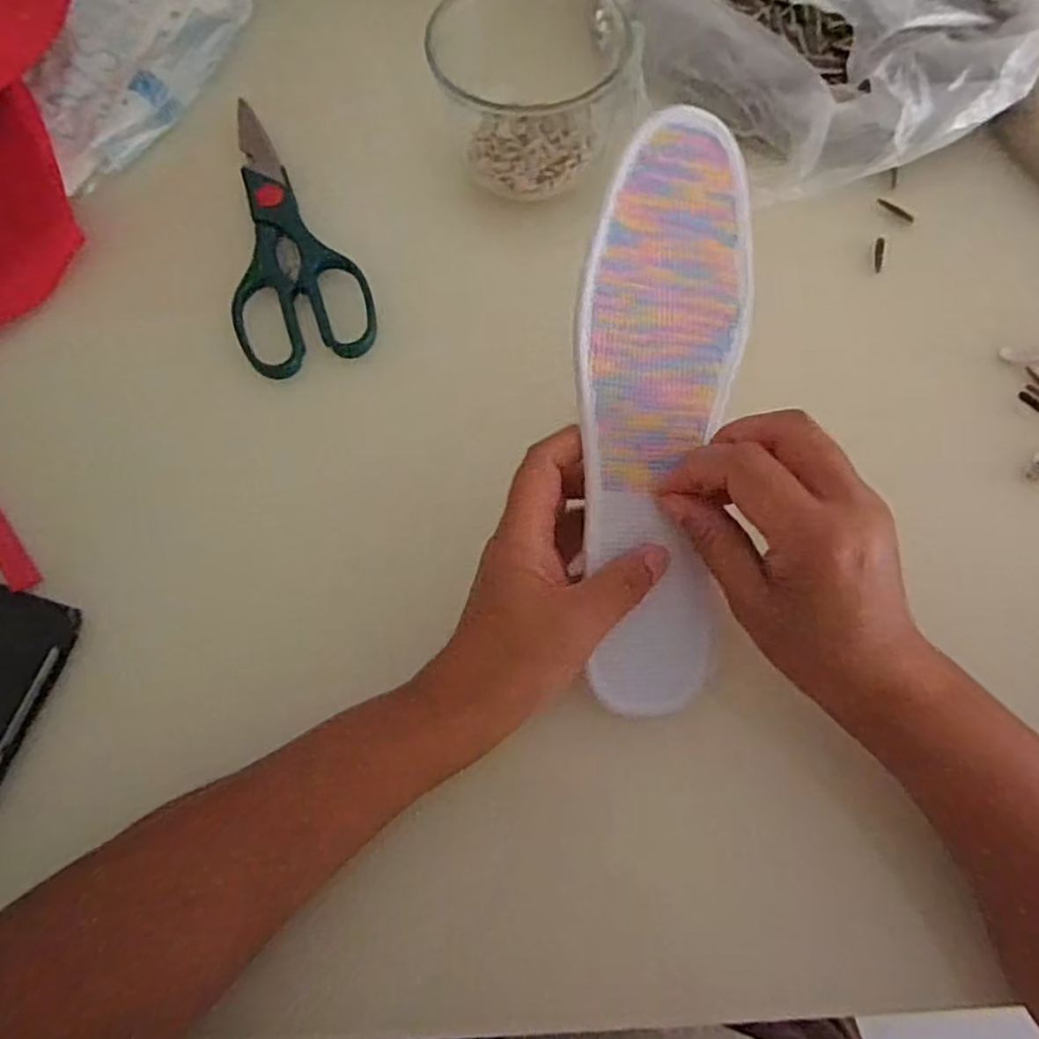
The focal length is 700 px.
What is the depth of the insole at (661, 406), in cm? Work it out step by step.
Edge pixels: (688, 107), (617, 713)
Physical size across the view ~ 25.6 cm
Size in the image = sqrt((688 - 617)**2 + (713 - 107)**2) = 610 px
Distance from the camera = focal length * physical size / size in the image = 700 * 25.6 / 610 = 29.4 cm
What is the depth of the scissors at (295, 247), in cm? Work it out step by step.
Edge pixels: (237, 108), (306, 350)
Physical size across the view ~ 15.1 cm
Size in the image = sqrt((306 - 237)**2 + (350 - 108)**2) = 252 px
Distance from the camera = focal length * physical size / size in the image = 700 * 15.1 / 252 = 41.9 cm
